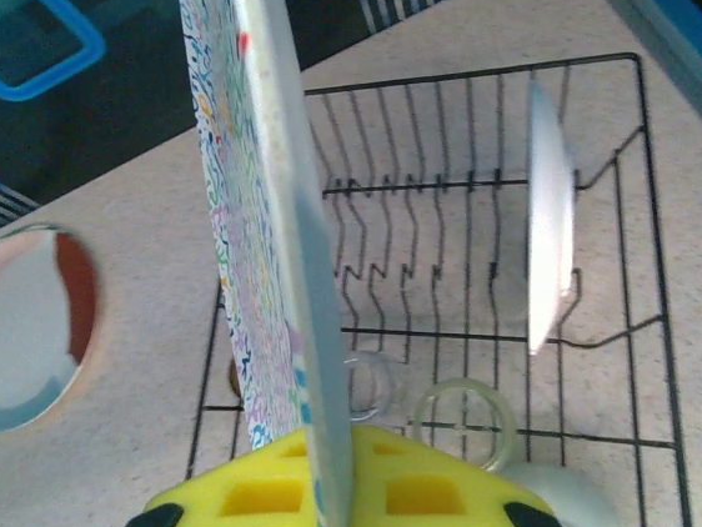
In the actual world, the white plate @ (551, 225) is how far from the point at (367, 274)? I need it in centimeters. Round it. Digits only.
23
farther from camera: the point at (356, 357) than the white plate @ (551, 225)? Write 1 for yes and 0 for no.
1
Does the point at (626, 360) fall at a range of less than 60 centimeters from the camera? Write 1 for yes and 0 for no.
1
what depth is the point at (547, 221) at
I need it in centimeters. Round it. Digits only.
29
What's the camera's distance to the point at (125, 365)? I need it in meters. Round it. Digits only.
0.54
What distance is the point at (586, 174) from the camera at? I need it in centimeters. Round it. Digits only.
47
